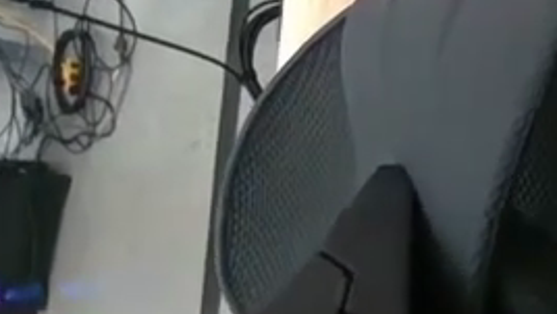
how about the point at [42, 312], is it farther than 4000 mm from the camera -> no
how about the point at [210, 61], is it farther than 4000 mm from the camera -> no
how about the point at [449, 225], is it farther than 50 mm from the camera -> yes
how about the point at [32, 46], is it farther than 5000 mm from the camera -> no
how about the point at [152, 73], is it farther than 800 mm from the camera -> yes
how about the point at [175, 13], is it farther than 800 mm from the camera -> yes
